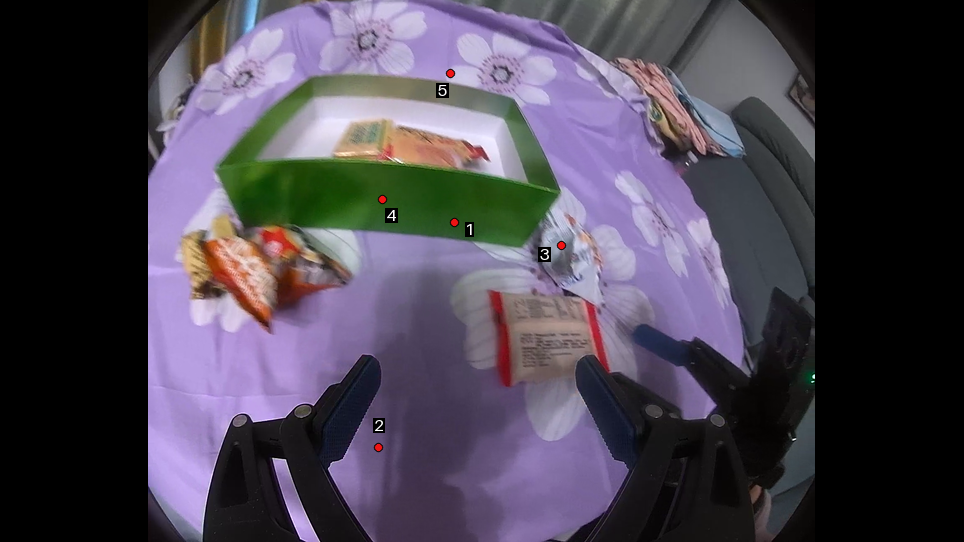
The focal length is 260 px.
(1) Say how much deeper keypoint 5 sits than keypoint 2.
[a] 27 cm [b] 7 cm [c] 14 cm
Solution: a
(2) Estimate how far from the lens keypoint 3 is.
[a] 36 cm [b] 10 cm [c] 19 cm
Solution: c
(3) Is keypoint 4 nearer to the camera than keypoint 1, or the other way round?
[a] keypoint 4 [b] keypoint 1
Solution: a
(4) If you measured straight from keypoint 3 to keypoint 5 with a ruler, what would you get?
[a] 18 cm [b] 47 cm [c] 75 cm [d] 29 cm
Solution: b
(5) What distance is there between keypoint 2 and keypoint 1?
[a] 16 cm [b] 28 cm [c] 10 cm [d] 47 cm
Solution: a
